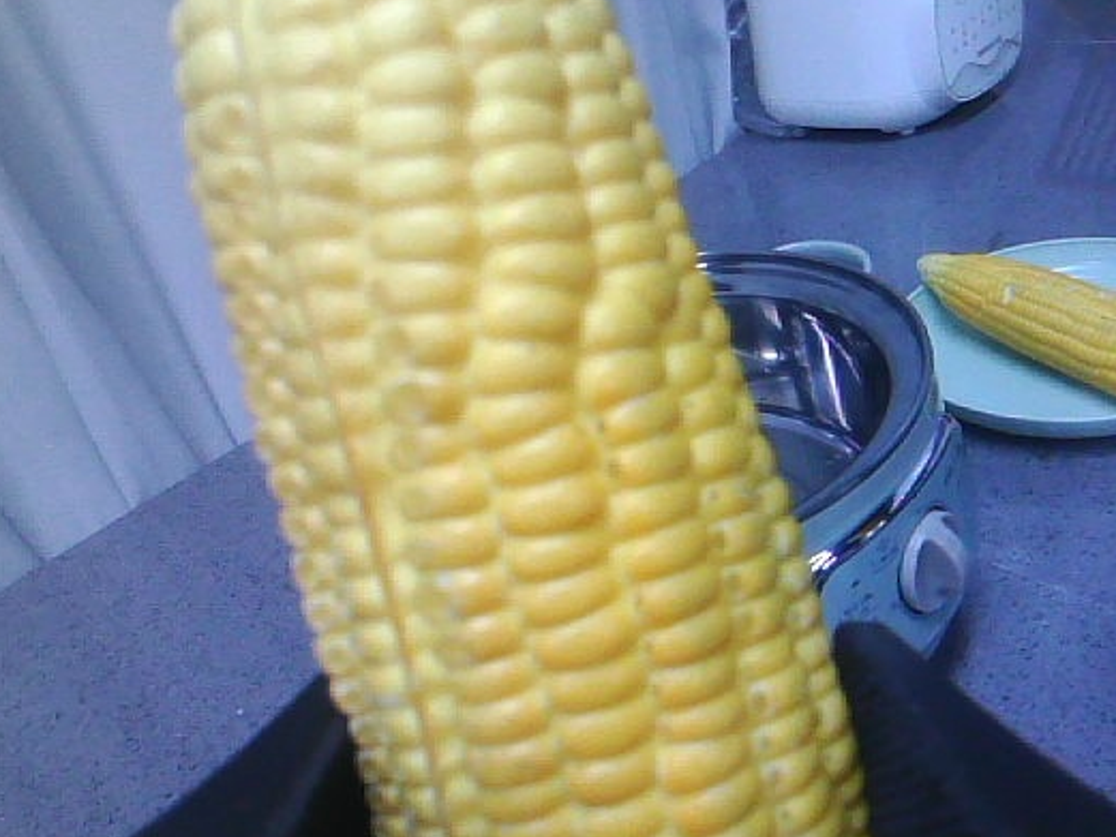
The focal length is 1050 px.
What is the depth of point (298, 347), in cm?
8.6
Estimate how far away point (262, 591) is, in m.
0.631
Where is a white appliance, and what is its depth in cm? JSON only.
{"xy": [860, 46], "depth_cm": 87.8}
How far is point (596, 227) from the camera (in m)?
0.085
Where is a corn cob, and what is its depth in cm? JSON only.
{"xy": [540, 527], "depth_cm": 8.3}
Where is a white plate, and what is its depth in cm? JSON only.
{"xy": [992, 384], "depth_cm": 59.9}
